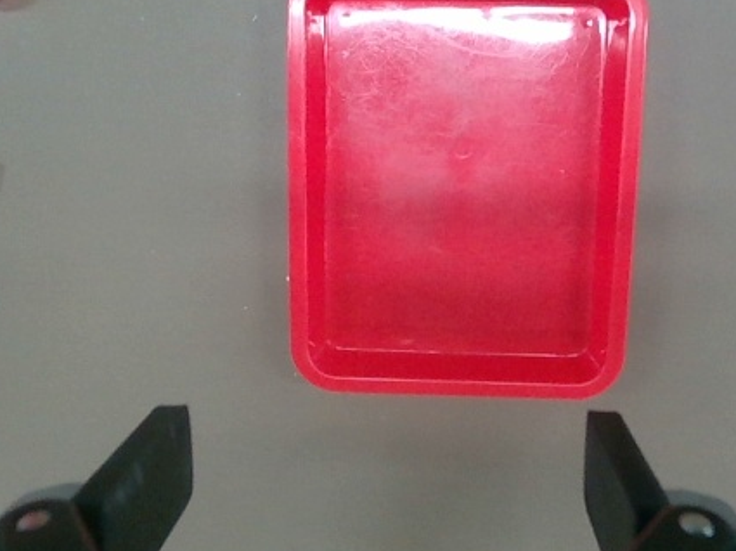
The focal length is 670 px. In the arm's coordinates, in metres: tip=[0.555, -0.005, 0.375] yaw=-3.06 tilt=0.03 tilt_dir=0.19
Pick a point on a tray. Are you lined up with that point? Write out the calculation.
Tray: pixel (466, 96)
Going straight down, the gripper lands at: (435, 199)
Offset right in the image: about 0.026 m
Offset up in the image: about 0.081 m
Image right, in the arm's axes = (cos(yaw), sin(yaw)) = (cos(-3.06), sin(-3.06)) = (-0.997, -0.082)
Image up, in the arm's axes = (-sin(yaw), cos(yaw)) = (0.082, -0.997)
Move = offset right * image right + offset up * image up = 0.026 * (-0.997, -0.082) + 0.081 * (0.082, -0.997) = (-0.019, -0.083) m
Goal = tip + move = (0.555, -0.005) + (-0.019, -0.083) = (0.536, -0.088) m
Distance to move = sqrt((-0.019)^2 + (-0.083)^2) = 0.085 m
Lined up (within 0.02 m)? 0.085 >= 0.02, so no
